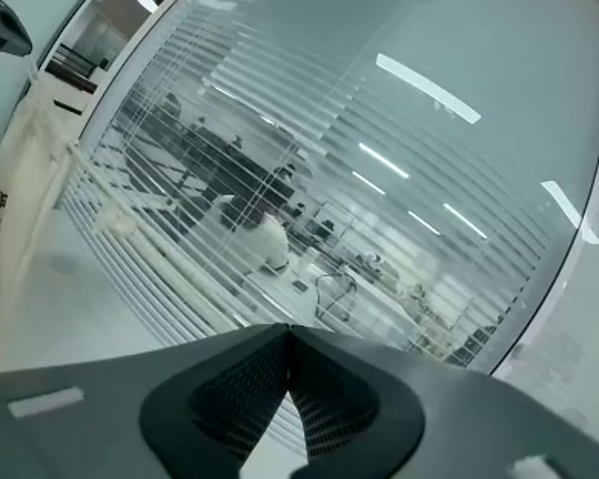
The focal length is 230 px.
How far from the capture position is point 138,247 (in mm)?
449

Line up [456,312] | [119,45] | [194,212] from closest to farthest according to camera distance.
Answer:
[456,312]
[194,212]
[119,45]

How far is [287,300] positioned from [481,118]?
47.6 centimetres

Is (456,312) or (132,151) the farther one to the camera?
(132,151)

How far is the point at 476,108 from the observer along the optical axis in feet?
1.044

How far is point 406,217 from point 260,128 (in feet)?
0.996

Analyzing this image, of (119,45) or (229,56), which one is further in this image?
(119,45)

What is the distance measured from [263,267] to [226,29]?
0.535 metres

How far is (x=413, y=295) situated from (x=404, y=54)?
439 millimetres

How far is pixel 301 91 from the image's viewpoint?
14.84 inches

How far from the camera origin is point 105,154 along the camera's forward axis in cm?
46.5

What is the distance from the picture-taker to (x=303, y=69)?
0.373 metres

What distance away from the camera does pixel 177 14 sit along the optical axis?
403 mm

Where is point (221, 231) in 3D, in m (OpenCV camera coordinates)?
(-0.144, -0.014, 0.417)

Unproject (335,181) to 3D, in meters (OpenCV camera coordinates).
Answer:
(0.061, -0.096, 0.378)

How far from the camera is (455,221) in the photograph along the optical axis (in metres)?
0.344

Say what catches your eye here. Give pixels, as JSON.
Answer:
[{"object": "bag", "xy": [17, 212]}]

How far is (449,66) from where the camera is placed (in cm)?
32.0
